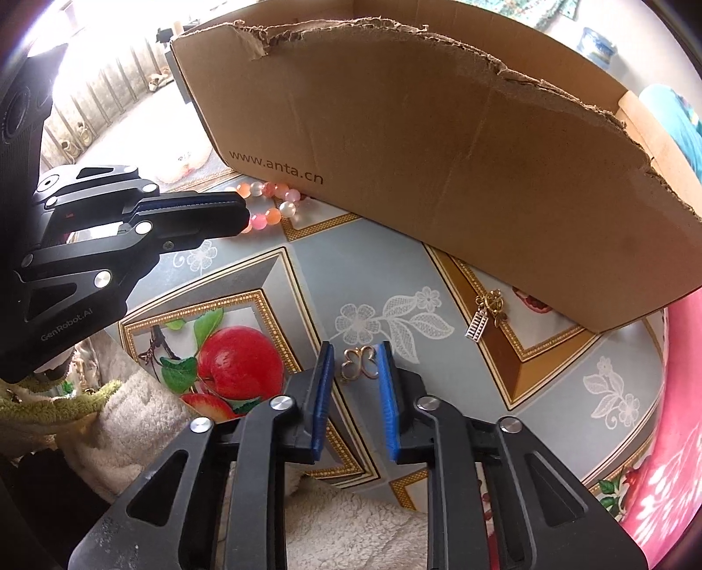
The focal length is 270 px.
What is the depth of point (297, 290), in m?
0.139
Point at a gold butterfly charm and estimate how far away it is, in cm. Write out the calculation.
Position in the image: (354, 357)
Endpoints: (357, 347), (359, 376)
Span in the image = √((359 − 357)² + (376 − 347)²) = 29 px
Physical span ≈ 1.4 cm
Distance from the camera = focal length × physical span / span in the image = 270 × 1.4 / 29 = 13.0 cm
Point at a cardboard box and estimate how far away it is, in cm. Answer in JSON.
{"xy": [420, 125], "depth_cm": 8.1}
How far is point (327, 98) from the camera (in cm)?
8.6
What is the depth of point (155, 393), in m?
0.124
